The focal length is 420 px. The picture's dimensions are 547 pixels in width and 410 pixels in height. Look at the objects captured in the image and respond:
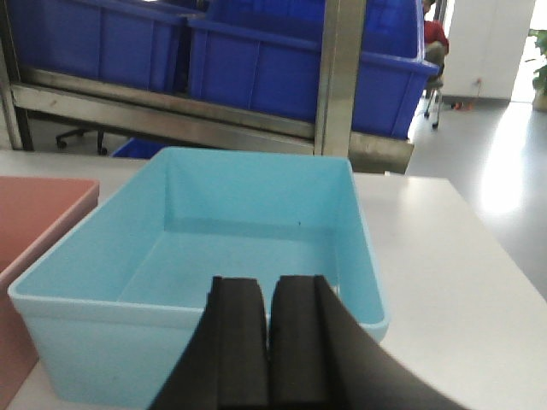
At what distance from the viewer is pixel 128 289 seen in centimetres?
44.2

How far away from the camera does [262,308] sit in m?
0.10

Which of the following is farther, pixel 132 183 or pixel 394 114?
pixel 394 114

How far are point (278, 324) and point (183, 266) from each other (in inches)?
16.08

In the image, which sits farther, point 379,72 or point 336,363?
point 379,72

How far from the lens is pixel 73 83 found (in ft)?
2.61

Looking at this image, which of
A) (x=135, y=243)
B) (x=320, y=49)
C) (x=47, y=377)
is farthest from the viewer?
(x=320, y=49)

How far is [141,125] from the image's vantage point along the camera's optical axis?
801 millimetres

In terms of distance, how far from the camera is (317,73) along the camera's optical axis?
29.83 inches

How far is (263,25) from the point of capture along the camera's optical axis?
0.92 m

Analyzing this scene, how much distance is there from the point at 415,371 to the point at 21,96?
778 millimetres

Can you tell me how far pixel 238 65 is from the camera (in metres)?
0.78

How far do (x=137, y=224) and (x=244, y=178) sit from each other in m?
0.15

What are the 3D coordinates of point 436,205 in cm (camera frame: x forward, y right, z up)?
(66.0, 25.7, -2.1)

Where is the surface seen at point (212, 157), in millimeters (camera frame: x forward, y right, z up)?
(541, -75, 44)

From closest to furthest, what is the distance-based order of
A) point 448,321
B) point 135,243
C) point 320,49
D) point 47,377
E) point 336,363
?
point 336,363, point 47,377, point 448,321, point 135,243, point 320,49

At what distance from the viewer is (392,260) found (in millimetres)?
519

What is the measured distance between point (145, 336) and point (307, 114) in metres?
0.57

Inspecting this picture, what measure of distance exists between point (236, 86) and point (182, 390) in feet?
2.48

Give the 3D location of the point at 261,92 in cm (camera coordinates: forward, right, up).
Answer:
(78.6, -1.9, 18.5)

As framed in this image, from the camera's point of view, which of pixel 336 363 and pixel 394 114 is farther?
pixel 394 114

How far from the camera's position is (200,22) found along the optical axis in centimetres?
75.2

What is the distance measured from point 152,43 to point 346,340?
31.22 inches
